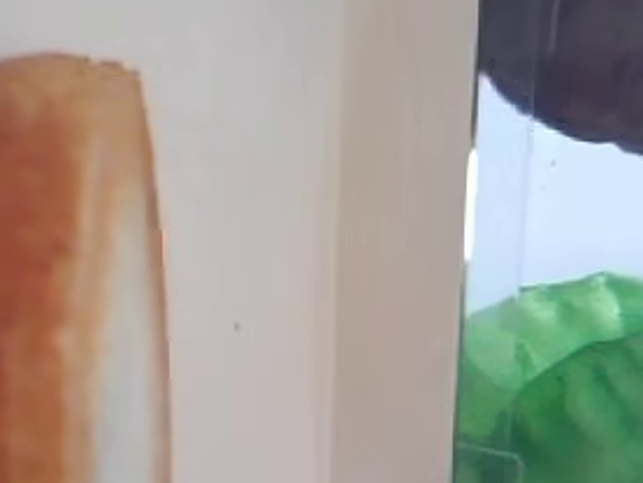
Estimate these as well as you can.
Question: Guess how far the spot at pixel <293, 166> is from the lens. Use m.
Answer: ~0.211 meters

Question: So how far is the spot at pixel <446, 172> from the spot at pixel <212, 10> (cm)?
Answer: ~6.3 centimeters

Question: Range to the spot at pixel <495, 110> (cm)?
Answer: ~24.3 centimeters

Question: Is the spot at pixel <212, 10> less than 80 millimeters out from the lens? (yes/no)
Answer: No

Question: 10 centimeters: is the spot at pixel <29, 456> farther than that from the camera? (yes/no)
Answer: No

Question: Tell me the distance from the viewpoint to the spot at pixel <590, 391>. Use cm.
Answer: ~26.9 centimeters

